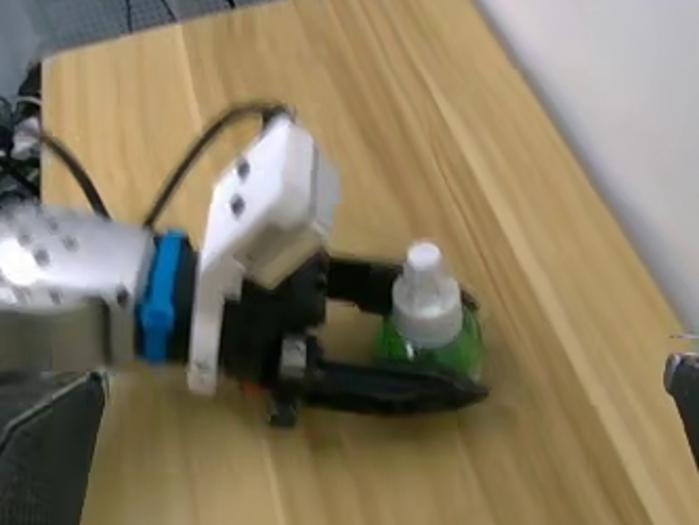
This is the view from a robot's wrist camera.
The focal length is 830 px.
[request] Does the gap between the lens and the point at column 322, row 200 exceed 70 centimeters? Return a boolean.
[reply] false
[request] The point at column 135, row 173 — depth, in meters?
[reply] It's 0.451 meters away.
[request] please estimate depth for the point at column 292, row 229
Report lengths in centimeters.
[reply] Somewhere near 27.9 centimeters.
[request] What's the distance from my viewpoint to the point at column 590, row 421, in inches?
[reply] Close to 12.9 inches.
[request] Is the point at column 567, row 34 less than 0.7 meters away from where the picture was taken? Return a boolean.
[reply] true
